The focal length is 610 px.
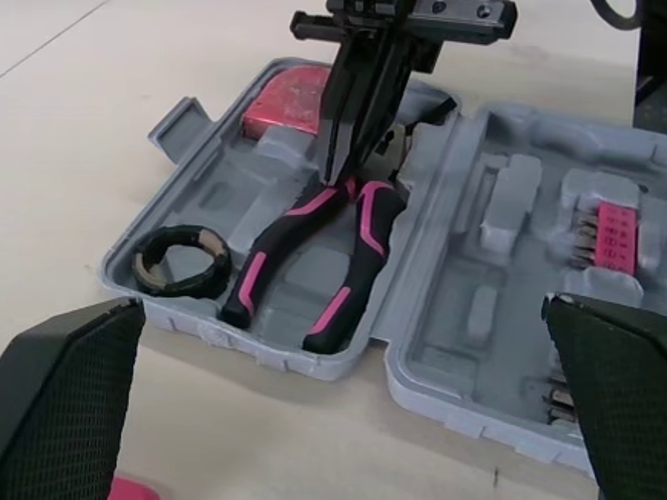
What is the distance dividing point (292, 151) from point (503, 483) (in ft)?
0.636

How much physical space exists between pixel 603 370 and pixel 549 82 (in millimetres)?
344

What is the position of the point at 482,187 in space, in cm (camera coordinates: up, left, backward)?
(3.0, -7.2, -30.3)

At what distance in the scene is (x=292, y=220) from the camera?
28.2 centimetres

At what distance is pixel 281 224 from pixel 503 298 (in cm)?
10.4

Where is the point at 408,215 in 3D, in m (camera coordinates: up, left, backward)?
(0.016, -0.034, -0.289)

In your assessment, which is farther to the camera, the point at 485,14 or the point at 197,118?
the point at 197,118

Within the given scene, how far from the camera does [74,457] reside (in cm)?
7.1

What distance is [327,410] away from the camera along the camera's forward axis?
0.232 m

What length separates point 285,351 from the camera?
23.3cm

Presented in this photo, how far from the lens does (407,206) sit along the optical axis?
297mm

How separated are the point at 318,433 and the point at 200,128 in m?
0.179

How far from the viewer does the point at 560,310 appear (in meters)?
0.099

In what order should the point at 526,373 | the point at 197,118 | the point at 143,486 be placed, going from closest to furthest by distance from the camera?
the point at 143,486 < the point at 526,373 < the point at 197,118

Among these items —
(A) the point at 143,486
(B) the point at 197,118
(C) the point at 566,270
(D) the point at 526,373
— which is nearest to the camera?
(A) the point at 143,486

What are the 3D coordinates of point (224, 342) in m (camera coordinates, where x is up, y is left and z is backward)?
(-0.038, 0.046, -0.245)

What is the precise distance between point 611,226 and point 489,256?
5.8cm

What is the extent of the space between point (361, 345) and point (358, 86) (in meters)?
0.116

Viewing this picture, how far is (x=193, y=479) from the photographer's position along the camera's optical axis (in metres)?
0.213

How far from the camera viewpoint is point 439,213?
0.933 feet

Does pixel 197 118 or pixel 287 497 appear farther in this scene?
pixel 197 118

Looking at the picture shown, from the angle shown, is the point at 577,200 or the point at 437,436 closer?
the point at 437,436

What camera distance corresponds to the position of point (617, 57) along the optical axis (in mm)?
413
